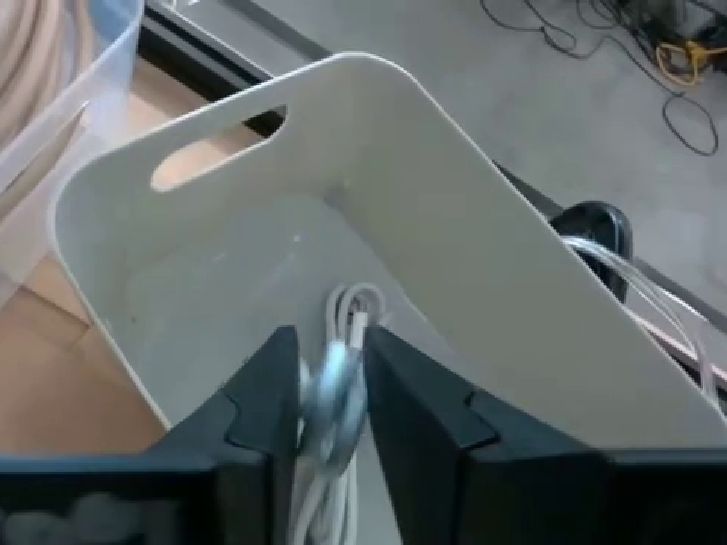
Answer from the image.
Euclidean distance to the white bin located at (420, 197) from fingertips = 117 millimeters
